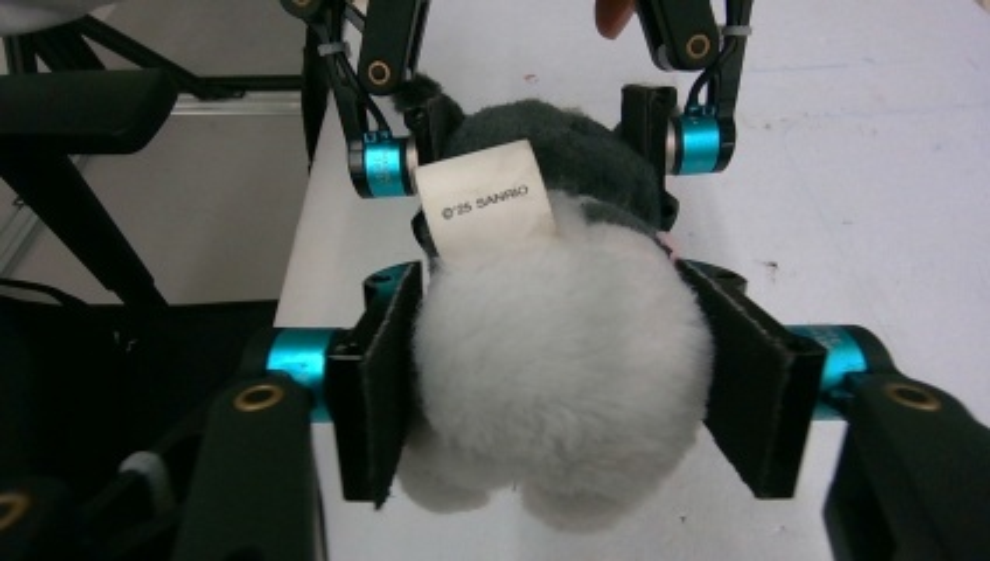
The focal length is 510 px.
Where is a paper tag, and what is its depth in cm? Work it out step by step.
Position in the image: (482, 192)
Opposite edges: (428, 217), (543, 186)
Size in the image = sqrt((543 - 428)**2 + (217 - 186)**2) = 119 px
Physical size ~ 2.1 cm
Distance from the camera = focal length * physical size / size in the image = 510 * 2.1 / 119 = 9.0 cm
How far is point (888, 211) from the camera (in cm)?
28.4
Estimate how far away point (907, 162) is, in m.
0.306
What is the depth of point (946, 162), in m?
0.305
